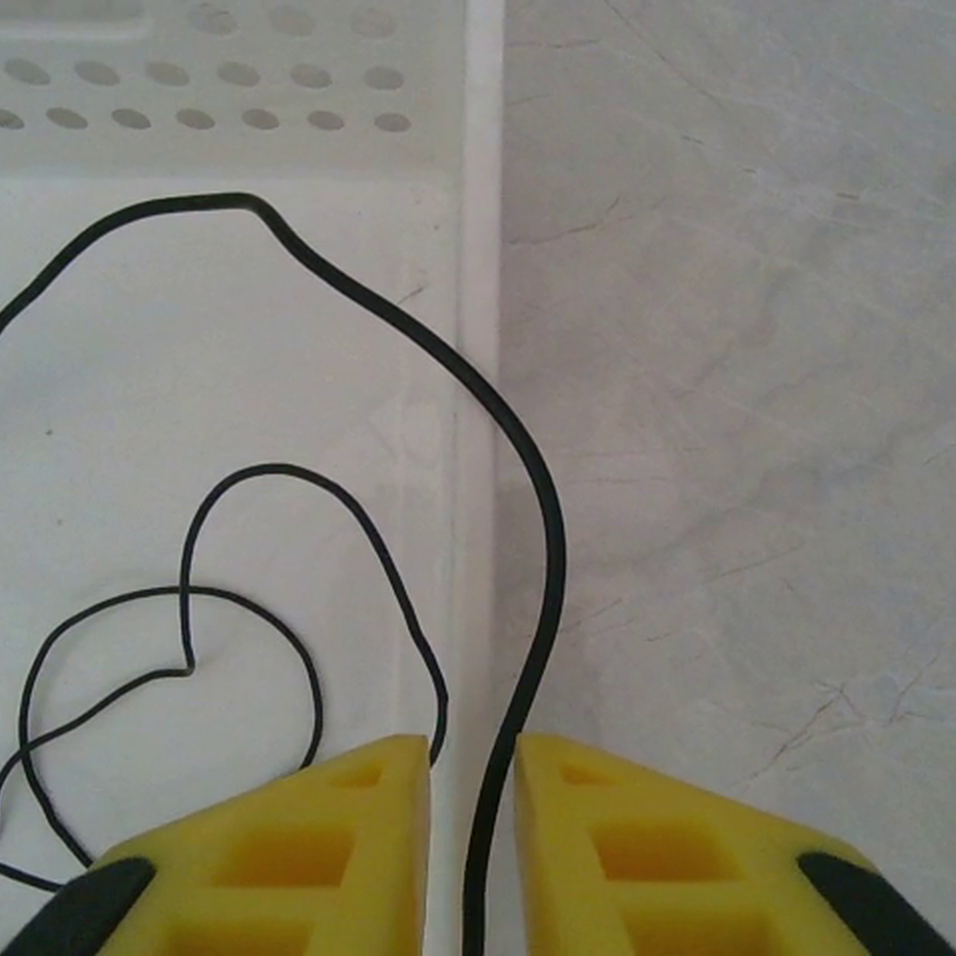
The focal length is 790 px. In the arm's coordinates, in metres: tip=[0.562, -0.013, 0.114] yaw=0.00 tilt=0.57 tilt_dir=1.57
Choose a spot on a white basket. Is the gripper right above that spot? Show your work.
White basket: pixel (70, 90)
Where the gripper would land: (471, 673)
Gap right in the picture ≈ -0.080 m
Gap up in the picture ≈ 0.123 m
Picture right, in the arm's axes = (cos(yaw), sin(yaw)) = (cos(0.00), sin(0.00)) = (1.000, 0.000)
Picture up, in the arm's axes = (-sin(yaw), cos(yaw)) = (0.000, 1.000)
Move = gap right × picture right + gap up × picture up = -0.080 × (1.000, 0.000) + 0.123 × (0.000, 1.000) = (-0.080, 0.123) m
Target = tip + move = (0.562, -0.013) + (-0.080, 0.123) = (0.482, 0.110) m
Distance to move = √((-0.080)² + 0.123²) = 0.147 m
Lined up (within 0.02 m)? 0.147 ≥ 0.02, so no
